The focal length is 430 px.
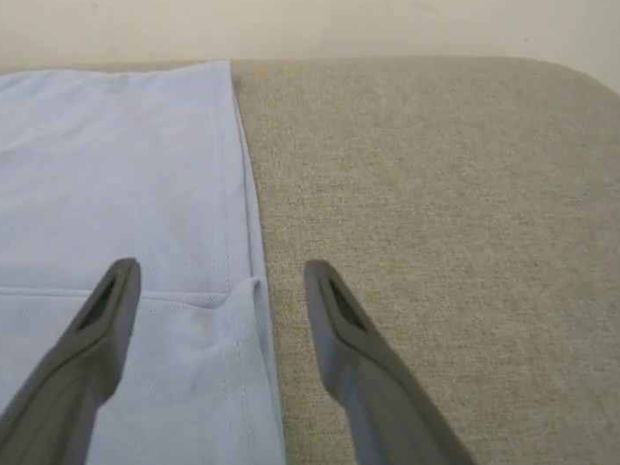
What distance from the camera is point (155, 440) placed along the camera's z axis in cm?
15.4

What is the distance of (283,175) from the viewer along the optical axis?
248 mm

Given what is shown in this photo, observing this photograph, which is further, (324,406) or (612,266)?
(612,266)

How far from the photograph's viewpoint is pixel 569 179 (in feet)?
0.931

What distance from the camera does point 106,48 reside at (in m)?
0.428

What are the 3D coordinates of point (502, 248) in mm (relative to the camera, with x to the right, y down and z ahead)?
(95, 8, 238)

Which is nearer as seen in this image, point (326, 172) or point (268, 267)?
point (268, 267)

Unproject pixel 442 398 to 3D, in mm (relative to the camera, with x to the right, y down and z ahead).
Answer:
(51, 65, 185)

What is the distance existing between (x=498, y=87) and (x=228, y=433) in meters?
0.315

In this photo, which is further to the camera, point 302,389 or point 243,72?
point 243,72

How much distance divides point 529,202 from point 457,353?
112 millimetres

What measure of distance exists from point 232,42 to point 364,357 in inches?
17.36

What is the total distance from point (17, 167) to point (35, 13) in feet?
0.890

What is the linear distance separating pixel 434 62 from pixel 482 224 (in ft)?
0.594

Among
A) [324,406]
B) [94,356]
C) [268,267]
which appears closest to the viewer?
[94,356]

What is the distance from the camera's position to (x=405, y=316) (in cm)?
20.3

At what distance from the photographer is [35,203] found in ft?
0.680

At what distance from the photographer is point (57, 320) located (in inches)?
6.75

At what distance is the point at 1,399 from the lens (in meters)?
0.150

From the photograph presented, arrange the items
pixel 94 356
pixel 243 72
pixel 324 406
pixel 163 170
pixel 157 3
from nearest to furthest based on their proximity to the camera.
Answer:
pixel 94 356, pixel 324 406, pixel 163 170, pixel 243 72, pixel 157 3

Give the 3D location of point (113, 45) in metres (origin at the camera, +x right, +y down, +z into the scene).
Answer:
(-0.210, -0.204, 0.428)

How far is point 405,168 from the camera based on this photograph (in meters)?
0.267

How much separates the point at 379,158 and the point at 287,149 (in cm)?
5.5
